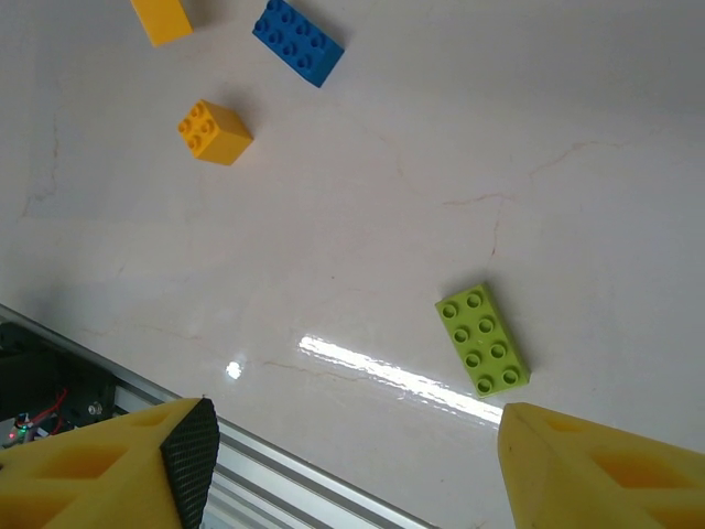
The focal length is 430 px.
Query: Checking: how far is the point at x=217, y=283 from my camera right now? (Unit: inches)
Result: Somewhere near 14.6 inches.
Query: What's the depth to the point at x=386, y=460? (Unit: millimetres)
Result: Approximately 312 millimetres.
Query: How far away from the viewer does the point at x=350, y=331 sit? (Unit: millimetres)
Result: Close to 318 millimetres.
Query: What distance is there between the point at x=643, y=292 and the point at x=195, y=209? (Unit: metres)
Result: Roughly 0.335 metres in a straight line.
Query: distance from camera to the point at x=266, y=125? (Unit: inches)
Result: Looks like 13.4 inches.
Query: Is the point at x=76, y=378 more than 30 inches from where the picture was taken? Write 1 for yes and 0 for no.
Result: 0
